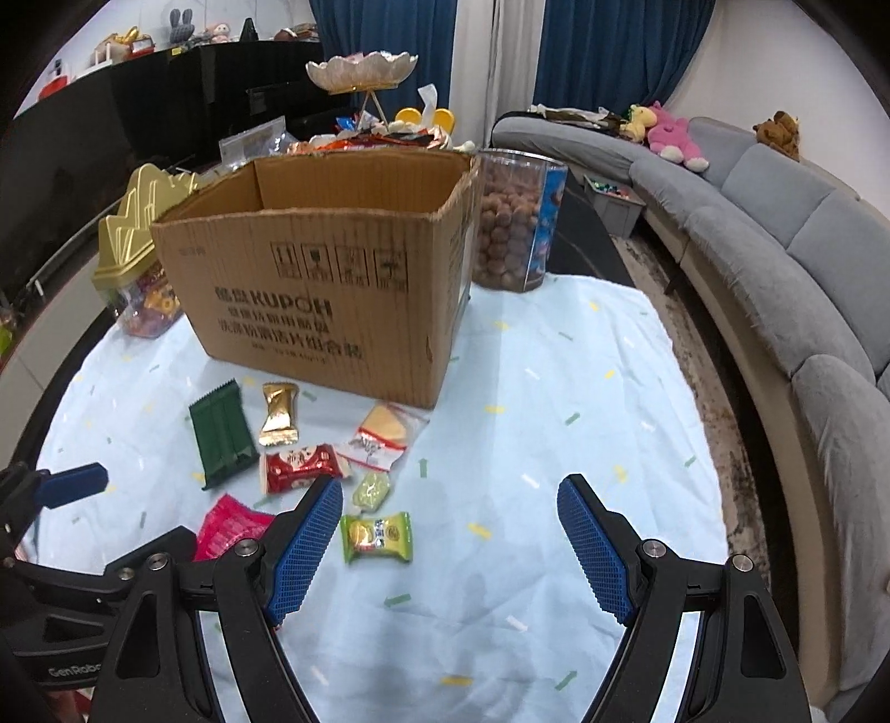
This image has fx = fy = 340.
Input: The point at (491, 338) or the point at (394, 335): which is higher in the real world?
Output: The point at (394, 335).
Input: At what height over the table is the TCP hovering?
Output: About 0.087 m.
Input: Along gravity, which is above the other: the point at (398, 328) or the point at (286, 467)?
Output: The point at (398, 328).
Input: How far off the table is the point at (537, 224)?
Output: About 0.077 m.
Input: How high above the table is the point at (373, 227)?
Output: About 0.142 m.
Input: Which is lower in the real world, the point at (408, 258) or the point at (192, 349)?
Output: The point at (192, 349).
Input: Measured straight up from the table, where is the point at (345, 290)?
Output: About 0.103 m.
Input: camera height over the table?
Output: About 0.210 m.
